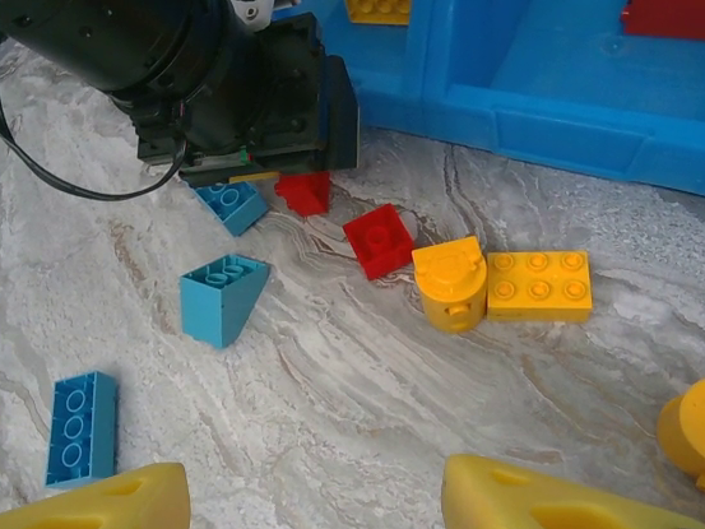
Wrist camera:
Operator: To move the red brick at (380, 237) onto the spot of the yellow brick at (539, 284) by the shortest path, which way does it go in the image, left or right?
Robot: Right
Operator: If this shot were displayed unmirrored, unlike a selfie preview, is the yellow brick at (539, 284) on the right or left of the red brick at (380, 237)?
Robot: Right
